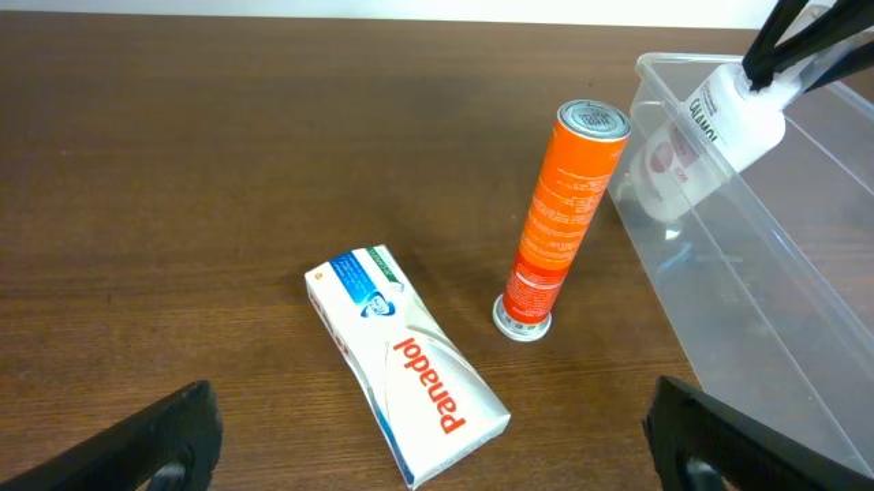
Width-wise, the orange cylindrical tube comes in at 2.7 centimeters.
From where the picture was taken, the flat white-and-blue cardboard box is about 20.7 centimeters away.
